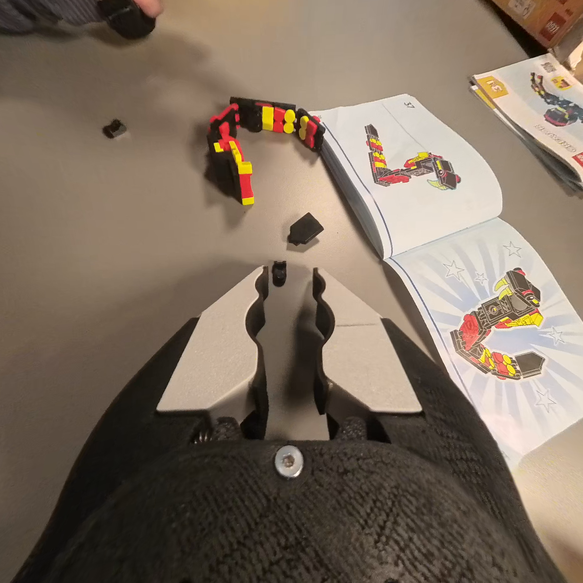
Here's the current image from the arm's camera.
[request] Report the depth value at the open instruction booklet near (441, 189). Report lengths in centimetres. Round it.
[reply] 17 centimeters
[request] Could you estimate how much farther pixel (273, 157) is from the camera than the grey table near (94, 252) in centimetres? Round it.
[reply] 3 centimeters
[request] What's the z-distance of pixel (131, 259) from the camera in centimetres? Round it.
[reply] 15 centimeters
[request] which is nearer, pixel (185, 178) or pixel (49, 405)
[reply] Pixel (49, 405)
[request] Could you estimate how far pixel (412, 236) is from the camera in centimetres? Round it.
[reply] 16 centimeters
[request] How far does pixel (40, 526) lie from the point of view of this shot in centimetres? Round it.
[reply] 11 centimeters
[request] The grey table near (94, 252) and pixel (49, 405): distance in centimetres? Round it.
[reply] 9 centimeters
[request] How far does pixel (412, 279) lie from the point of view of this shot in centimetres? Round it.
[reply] 15 centimeters
